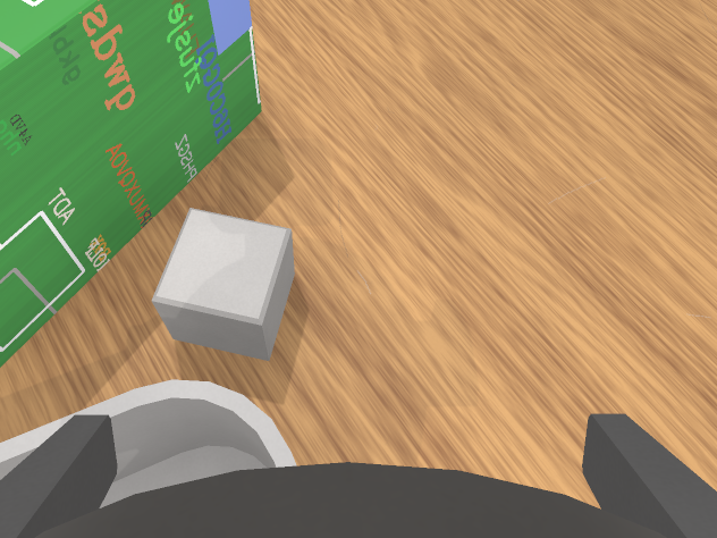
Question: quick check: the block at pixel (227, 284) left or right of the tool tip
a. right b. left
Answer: b.

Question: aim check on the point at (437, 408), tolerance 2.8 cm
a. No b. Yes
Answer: a.

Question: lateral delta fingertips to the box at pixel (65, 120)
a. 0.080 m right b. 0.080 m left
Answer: b.

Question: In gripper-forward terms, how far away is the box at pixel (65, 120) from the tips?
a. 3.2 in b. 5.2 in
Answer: a.

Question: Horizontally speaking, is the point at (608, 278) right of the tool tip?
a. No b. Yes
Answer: b.

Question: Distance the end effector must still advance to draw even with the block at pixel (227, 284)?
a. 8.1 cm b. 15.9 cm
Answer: a.

